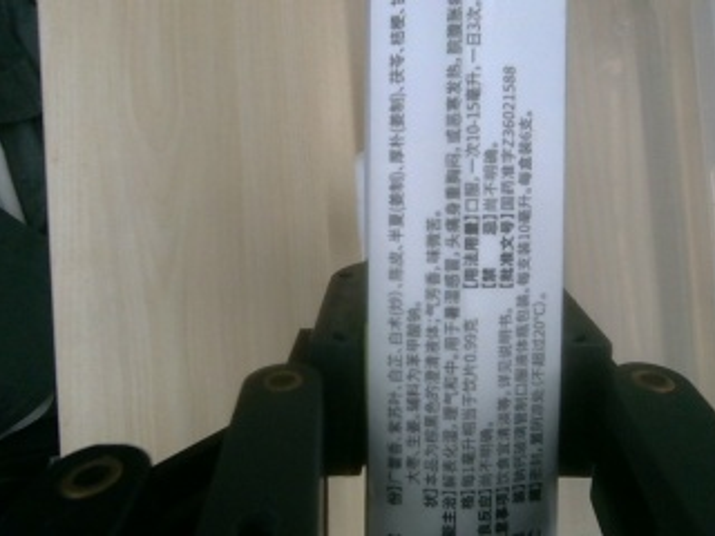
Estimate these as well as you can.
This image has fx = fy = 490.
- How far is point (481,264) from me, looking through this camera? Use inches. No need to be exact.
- 3 inches
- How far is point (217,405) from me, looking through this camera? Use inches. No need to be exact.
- 12 inches
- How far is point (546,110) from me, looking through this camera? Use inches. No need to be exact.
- 3 inches
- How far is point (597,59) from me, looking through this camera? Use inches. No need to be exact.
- 12 inches
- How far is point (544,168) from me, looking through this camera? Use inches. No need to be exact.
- 3 inches
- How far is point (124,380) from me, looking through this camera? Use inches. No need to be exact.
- 11 inches
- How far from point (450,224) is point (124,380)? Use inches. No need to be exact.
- 11 inches
